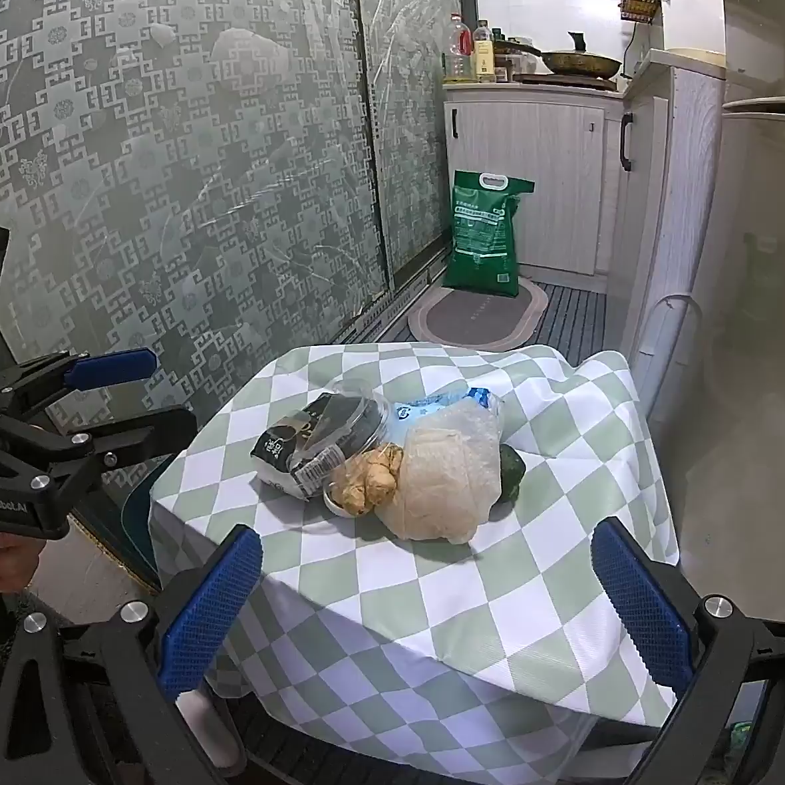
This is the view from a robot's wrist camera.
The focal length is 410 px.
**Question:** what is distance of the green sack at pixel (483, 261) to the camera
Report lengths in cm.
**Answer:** About 130 cm

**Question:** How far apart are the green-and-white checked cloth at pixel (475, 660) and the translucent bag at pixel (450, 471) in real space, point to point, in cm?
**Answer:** About 9 cm

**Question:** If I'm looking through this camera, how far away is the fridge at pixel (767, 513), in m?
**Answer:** About 0.16 m

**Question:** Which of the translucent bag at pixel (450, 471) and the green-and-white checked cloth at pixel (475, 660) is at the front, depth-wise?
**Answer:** The green-and-white checked cloth

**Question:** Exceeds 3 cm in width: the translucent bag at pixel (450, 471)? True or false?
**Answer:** True

